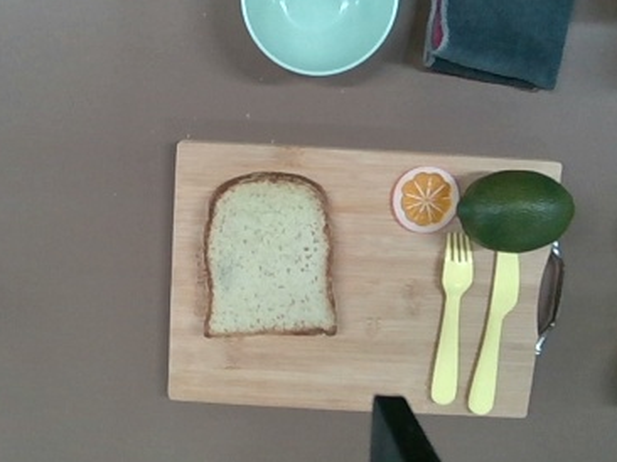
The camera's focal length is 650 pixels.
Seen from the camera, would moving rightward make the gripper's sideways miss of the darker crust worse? no
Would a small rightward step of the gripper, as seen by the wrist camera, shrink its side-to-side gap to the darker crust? yes
